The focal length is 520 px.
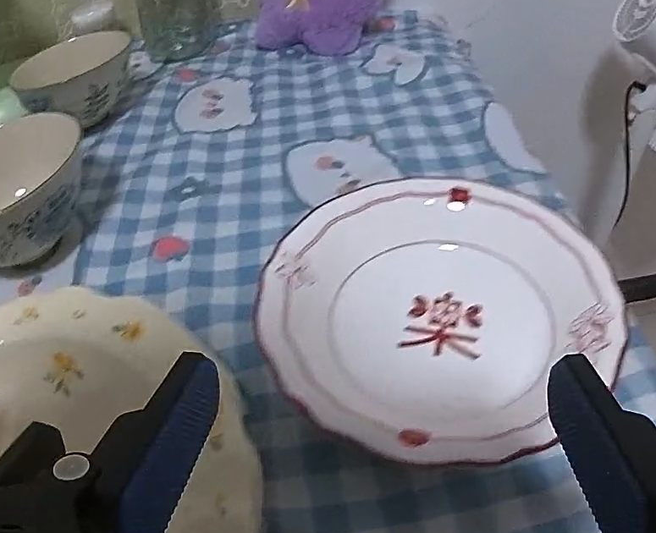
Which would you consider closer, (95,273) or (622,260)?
(95,273)

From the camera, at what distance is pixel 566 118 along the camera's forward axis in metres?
0.73

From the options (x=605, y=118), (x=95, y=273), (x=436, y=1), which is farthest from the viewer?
(x=605, y=118)

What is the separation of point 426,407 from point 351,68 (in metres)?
0.34

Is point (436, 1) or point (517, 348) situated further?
point (436, 1)

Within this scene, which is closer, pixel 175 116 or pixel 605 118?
pixel 175 116

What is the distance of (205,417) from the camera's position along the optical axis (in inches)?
4.37

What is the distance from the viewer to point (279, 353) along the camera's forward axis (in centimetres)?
22.2

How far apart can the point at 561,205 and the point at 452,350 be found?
0.490 feet

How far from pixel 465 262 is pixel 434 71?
0.24 metres

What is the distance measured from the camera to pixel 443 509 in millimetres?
196

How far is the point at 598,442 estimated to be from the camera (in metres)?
0.08

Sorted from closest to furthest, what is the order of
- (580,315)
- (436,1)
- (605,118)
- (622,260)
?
(580,315) → (436,1) → (605,118) → (622,260)

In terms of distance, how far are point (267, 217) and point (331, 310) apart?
0.320ft

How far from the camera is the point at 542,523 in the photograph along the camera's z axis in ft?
0.61

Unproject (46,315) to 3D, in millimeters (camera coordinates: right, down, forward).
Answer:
(-140, 27, 231)

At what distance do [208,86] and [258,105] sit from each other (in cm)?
6.9

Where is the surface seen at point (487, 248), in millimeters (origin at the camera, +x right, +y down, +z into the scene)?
(90, -10, 286)

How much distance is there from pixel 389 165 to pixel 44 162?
0.821 feet

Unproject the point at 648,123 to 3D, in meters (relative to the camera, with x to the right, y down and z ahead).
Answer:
(0.410, -0.179, 0.560)

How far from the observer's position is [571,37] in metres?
0.63

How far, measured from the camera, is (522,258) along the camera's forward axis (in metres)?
0.27

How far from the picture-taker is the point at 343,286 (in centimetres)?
27.7
